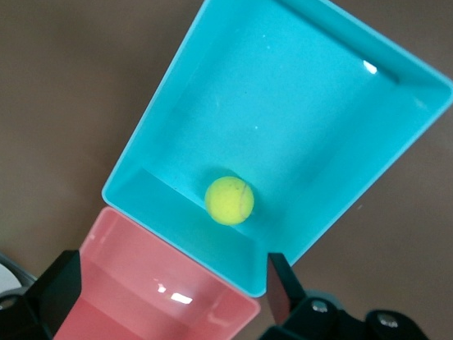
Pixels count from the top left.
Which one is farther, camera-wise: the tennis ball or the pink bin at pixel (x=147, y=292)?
The pink bin is further.
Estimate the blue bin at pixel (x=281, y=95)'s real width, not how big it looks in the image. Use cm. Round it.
My estimate is 24 cm.
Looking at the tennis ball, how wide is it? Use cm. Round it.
My estimate is 6 cm.
